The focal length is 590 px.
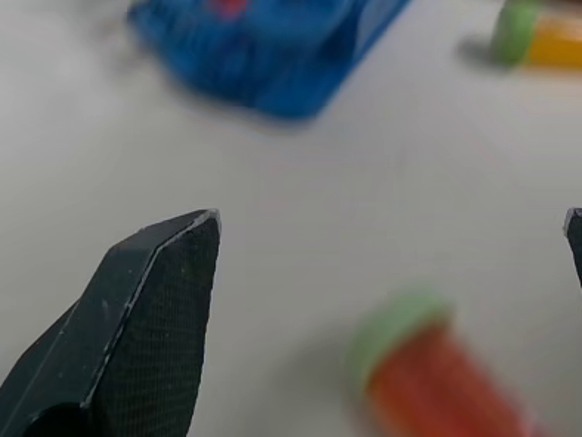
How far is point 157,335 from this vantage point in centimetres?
7.4

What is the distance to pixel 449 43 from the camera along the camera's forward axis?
32.2 cm

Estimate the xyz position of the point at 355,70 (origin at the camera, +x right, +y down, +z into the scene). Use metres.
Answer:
(0.033, -0.077, 0.299)

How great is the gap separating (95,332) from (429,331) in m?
0.111

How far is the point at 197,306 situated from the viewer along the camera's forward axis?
92 millimetres

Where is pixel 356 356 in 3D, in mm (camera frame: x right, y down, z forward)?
(18, 37, 160)

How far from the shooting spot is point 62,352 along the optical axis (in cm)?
6.4

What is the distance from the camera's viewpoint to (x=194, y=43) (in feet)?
0.905

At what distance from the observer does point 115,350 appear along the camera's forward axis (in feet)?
0.209

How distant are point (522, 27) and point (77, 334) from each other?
0.916 ft

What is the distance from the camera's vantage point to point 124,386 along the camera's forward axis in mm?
65

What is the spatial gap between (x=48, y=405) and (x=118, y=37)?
28.8cm

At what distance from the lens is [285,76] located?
0.895ft

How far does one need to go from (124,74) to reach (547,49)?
21.4cm

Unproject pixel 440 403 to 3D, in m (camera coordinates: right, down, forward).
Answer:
(0.038, 0.046, 0.147)

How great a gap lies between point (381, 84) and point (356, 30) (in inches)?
1.27

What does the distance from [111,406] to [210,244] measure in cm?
4.0

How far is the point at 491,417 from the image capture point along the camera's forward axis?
146 millimetres
